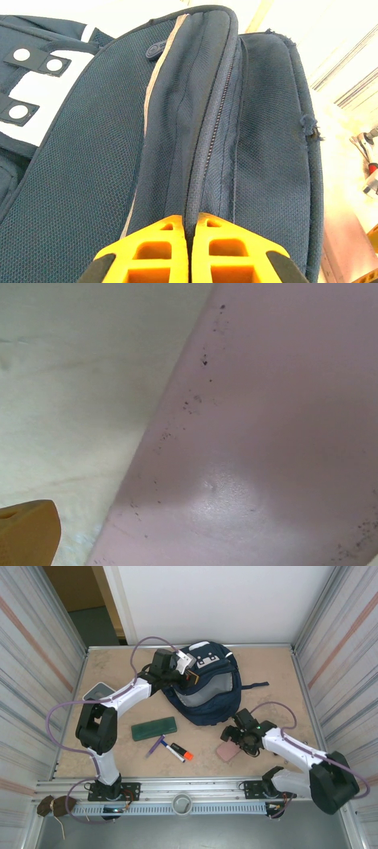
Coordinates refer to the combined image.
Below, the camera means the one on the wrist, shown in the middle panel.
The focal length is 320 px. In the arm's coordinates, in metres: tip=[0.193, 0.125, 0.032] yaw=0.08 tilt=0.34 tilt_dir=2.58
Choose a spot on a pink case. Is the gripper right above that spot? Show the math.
Pink case: at (299, 372)
Spot straight below the gripper: (219, 516)
Offset right in the picture ≈ 0.021 m
Offset up in the picture ≈ 0.044 m
Picture right, in the arm's axes = (cos(yaw), sin(yaw)) = (cos(0.08), sin(0.08)) = (0.997, 0.080)
Picture up, in the arm's axes = (-sin(yaw), cos(yaw)) = (-0.080, 0.997)
Move = offset right × picture right + offset up × picture up = 0.021 × (0.997, 0.080) + 0.044 × (-0.080, 0.997) = (0.017, 0.046) m
Target = tip + move = (0.193, 0.125) + (0.017, 0.046) = (0.210, 0.171) m
Distance to move = √(0.017² + 0.046²) = 0.049 m
Lined up (within 0.02 m)? 0.049 ≥ 0.02, so no
